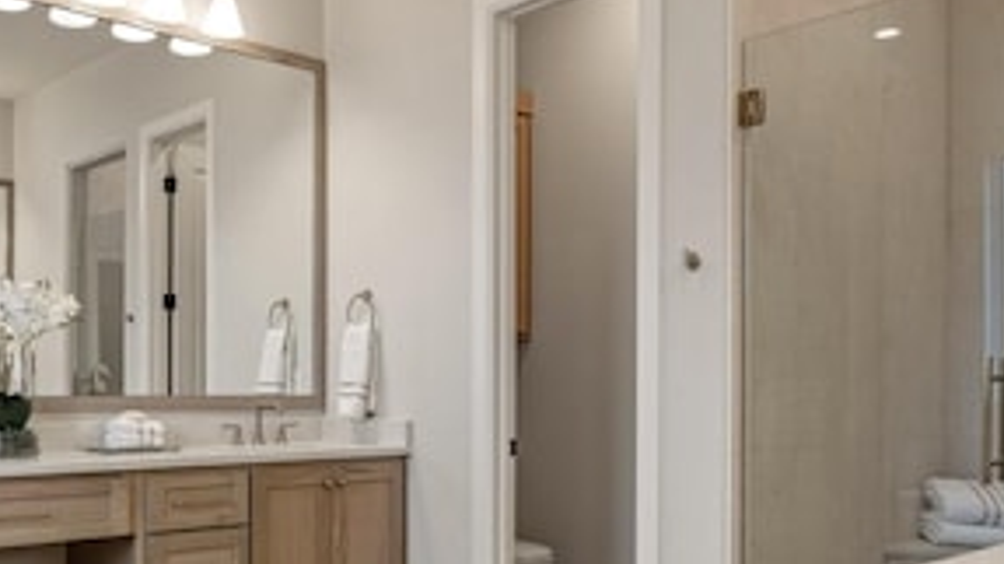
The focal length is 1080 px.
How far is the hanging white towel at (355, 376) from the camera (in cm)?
380.1
